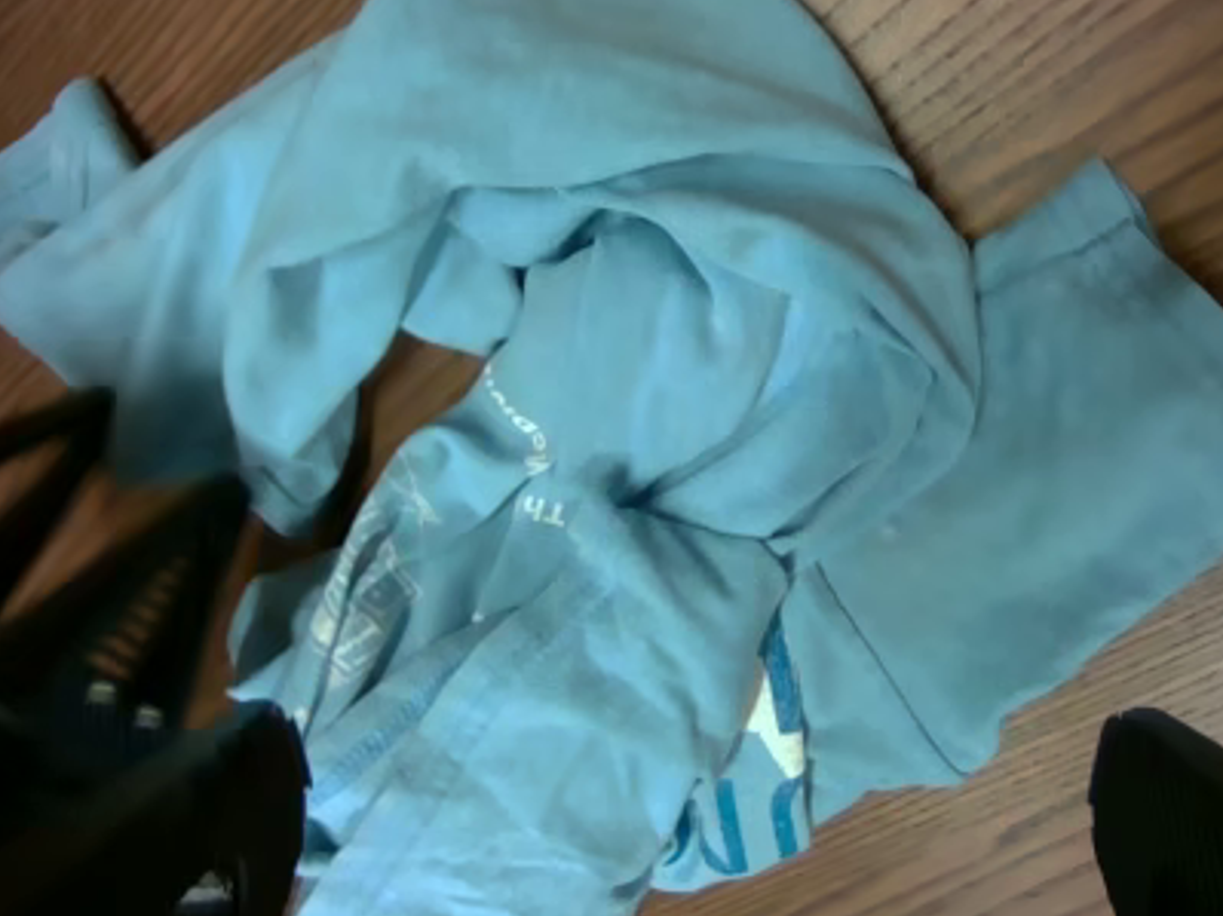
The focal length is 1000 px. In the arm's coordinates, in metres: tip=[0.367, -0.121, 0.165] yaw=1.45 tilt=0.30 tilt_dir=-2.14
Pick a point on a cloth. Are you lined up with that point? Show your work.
Cloth: at (838, 458)
Going straight down, the gripper lands at: (870, 363)
Error right in the picture ≈ -0.006 m
Error up in the picture ≈ -0.024 m
Picture right, in the arm's axes = (cos(yaw), sin(yaw)) = (cos(1.45), sin(1.45)) = (0.121, 0.993)
Picture up, in the arm's axes = (-sin(yaw), cos(yaw)) = (-0.993, 0.121)
Move = error right × picture right + error up × picture up = -0.006 × (0.121, 0.993) + (-0.024) × (-0.993, 0.121) = (0.023, -0.009) m
Target = tip + move = (0.367, -0.121) + (0.023, -0.009) = (0.390, -0.130) m
Distance to move = √(0.023² + (-0.009)²) = 0.025 m
Lined up (within 0.02 m)? 0.025 ≥ 0.02, so no
